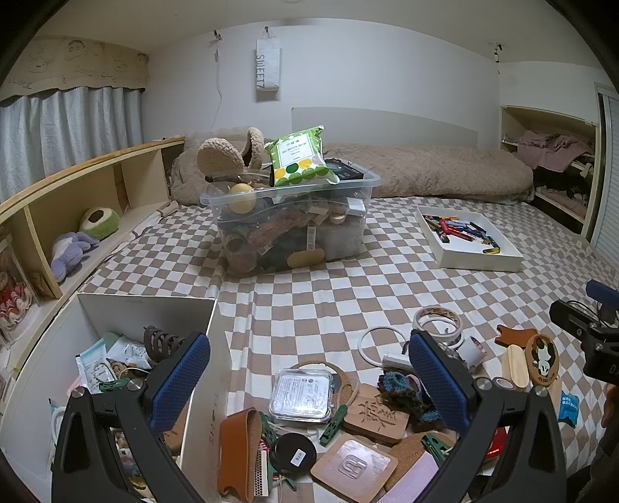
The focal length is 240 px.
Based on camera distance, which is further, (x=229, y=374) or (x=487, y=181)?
(x=487, y=181)

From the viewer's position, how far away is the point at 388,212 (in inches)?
31.49

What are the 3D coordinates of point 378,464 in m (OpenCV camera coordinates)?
(0.073, 0.204, 0.171)

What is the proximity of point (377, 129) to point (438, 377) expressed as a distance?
131.4 centimetres

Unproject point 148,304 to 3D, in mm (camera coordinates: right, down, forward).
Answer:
(-212, 53, 263)

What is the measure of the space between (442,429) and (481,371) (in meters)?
0.119

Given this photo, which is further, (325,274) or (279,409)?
(325,274)

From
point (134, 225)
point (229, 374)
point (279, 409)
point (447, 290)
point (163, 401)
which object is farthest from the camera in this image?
point (134, 225)

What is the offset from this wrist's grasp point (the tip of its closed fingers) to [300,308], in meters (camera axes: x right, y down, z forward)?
(-0.011, 0.043, 0.294)

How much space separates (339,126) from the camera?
1.085 metres

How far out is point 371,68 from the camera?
0.899 m

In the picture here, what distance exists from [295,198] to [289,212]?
33 millimetres

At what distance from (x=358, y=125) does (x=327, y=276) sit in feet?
3.220

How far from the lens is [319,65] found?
35.38 inches

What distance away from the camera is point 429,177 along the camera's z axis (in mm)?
883

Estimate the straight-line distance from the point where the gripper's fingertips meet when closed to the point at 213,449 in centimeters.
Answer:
18.0

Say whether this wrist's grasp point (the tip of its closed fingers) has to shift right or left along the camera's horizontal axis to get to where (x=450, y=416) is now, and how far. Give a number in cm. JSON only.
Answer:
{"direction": "right", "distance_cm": 5.3}

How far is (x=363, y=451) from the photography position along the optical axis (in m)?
0.186

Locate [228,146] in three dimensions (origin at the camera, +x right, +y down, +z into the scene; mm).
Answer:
(-147, -221, 384)

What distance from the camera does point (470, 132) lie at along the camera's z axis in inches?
41.46

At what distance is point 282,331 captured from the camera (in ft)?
1.236

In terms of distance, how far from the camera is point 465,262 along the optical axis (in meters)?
0.487

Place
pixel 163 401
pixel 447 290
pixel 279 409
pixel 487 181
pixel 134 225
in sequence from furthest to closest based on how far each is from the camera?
1. pixel 487 181
2. pixel 134 225
3. pixel 447 290
4. pixel 279 409
5. pixel 163 401

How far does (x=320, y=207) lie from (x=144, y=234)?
61.0 cm

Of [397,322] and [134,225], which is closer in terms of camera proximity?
[397,322]

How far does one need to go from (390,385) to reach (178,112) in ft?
4.836

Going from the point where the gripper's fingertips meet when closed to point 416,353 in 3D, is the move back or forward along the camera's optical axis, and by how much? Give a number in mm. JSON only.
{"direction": "back", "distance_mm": 29}
